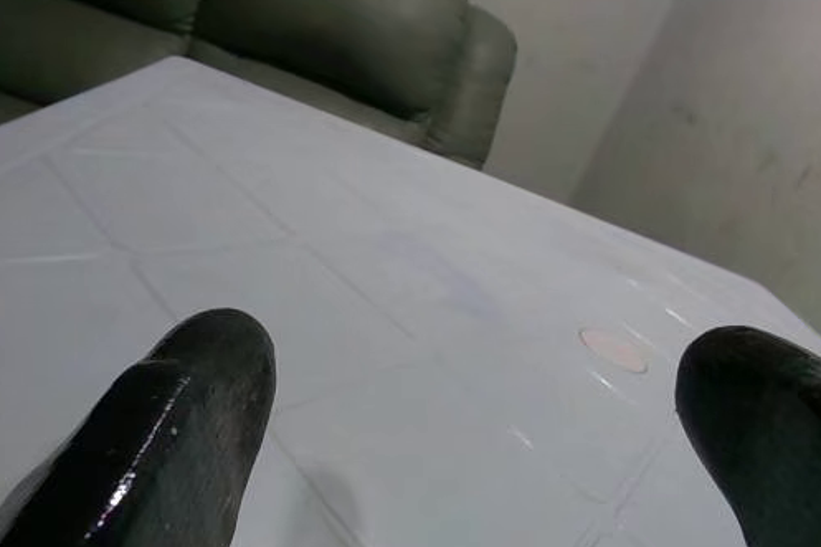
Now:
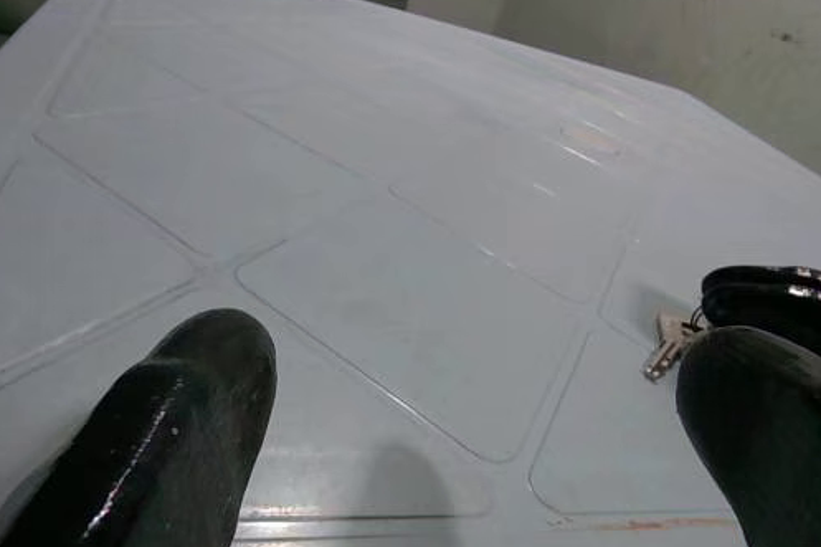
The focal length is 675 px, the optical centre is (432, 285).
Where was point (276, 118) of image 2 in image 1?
[196, 289]
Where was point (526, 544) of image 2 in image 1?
out of view
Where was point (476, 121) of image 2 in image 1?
[472, 311]
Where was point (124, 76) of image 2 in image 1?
[32, 218]
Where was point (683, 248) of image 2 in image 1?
[684, 545]
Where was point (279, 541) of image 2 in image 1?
out of view
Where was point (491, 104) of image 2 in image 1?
[504, 289]
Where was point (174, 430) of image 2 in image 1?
on the gripper
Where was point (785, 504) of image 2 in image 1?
on the gripper
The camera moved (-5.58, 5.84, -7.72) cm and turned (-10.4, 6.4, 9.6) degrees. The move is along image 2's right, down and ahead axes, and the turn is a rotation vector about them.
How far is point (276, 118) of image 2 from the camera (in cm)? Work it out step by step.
In image 1: (196, 289)
Lens distortion: small
Without the rotation = (196, 289) rotated by (10.4, -6.4, -9.6) degrees = (98, 212)
Parallax in x = 98 - 276 = -178 px
Pixels from centre = 98 - 432 = -334 px
Depth = (focal length * move right - pixels from centre * move ahead) / parallax = (675 * (-5.58) - (-334) * (-7.72)) / (-178) = (-3766.5 - 2578.48) / (-178) = -6344.98 / (-178) = 35.6 cm
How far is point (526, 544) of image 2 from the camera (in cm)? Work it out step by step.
In image 1: out of view, so can't triangulate
Estimated depth: about 15.2 cm
